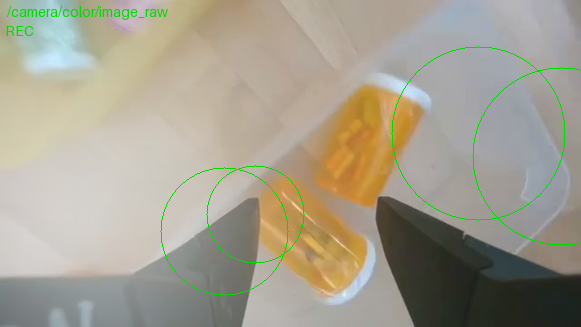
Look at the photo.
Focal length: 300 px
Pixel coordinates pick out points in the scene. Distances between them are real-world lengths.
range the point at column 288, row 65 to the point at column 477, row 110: 142 mm
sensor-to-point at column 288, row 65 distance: 173 mm
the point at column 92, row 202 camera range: 160 mm
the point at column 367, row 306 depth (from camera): 216 mm
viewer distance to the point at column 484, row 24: 200 mm
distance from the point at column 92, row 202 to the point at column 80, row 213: 9 mm
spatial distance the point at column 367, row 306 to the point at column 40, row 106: 236 mm
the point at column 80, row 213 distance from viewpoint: 159 mm
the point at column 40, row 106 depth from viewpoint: 147 mm
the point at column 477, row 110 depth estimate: 210 mm
